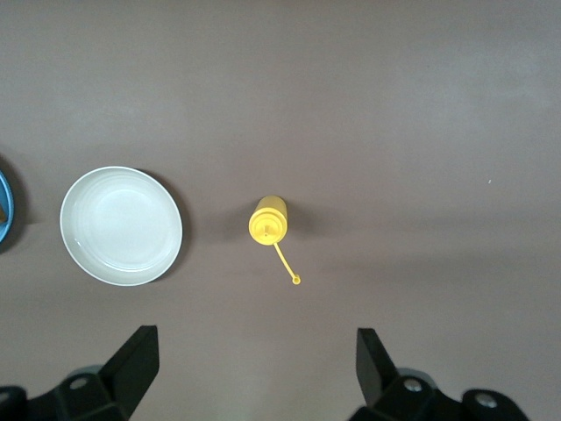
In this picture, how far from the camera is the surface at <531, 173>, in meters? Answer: The surface at <531, 173> sits 0.539 meters from the camera.
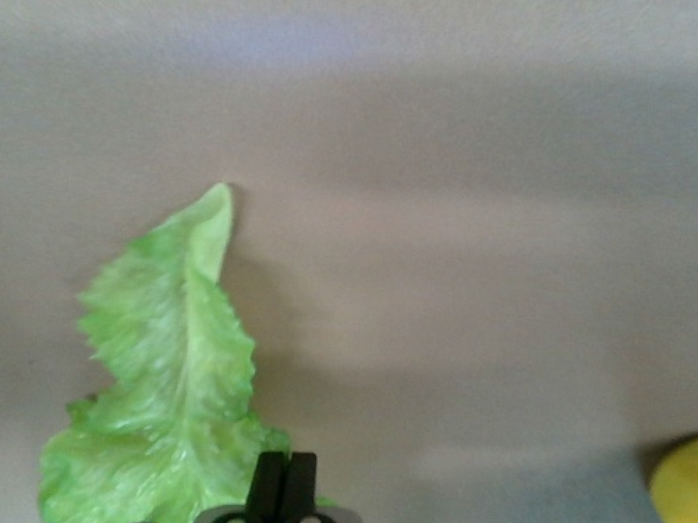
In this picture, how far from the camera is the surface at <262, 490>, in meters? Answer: The surface at <262, 490> sits 0.131 meters from the camera.
